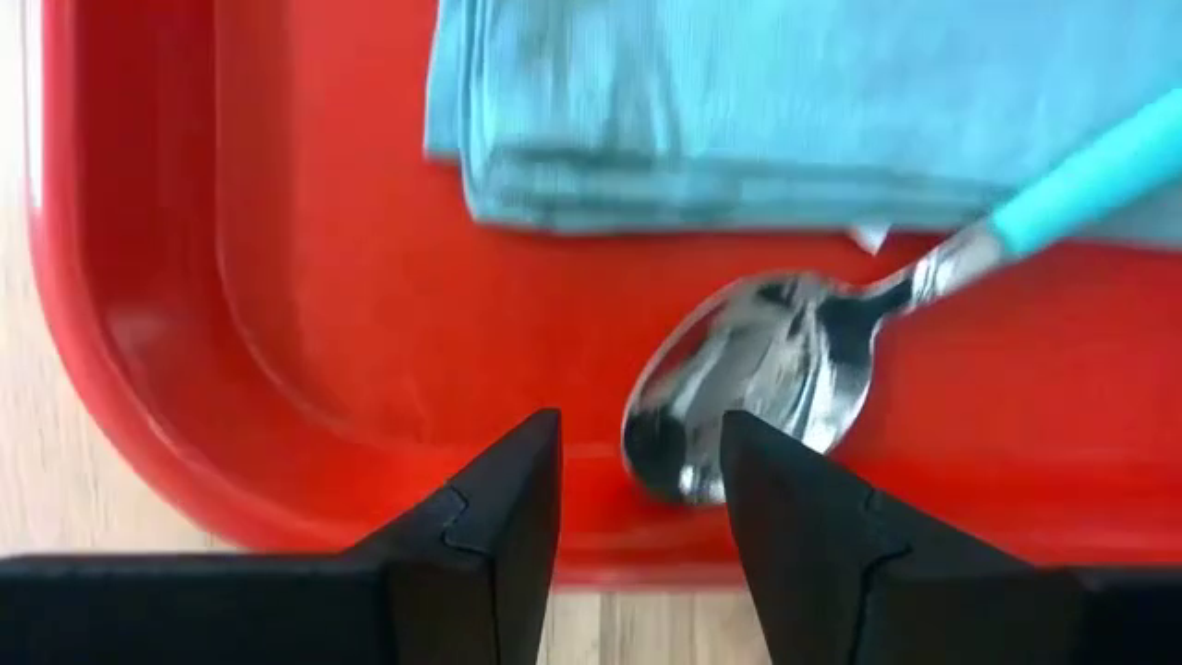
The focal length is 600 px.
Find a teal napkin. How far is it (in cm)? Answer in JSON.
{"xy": [634, 113], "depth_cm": 11.9}
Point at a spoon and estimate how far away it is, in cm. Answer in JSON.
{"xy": [765, 353], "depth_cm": 12.1}
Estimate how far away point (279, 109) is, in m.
0.124
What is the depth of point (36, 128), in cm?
10.5
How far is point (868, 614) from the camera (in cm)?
6.1
